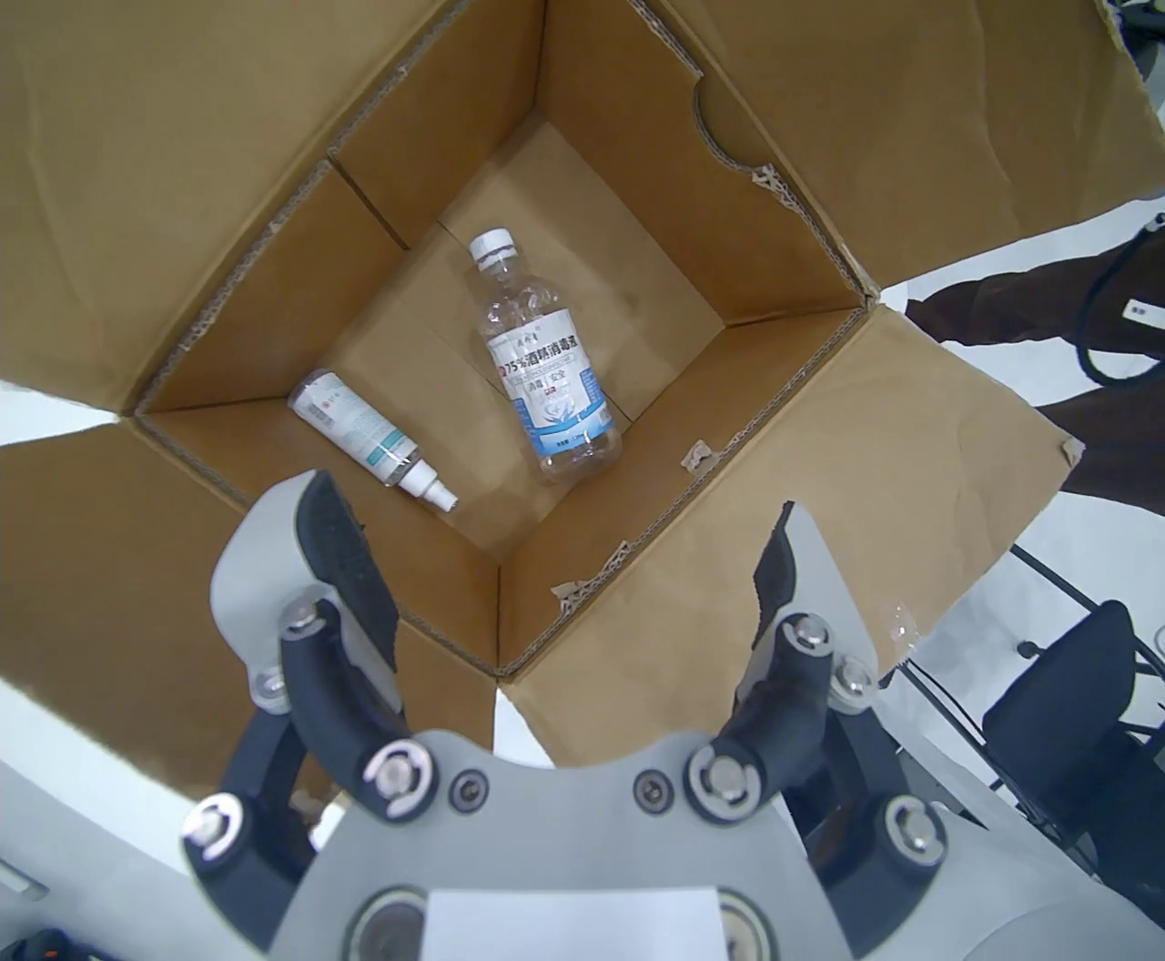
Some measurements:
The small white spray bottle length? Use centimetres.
14.2 cm

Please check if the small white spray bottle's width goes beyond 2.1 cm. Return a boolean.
true

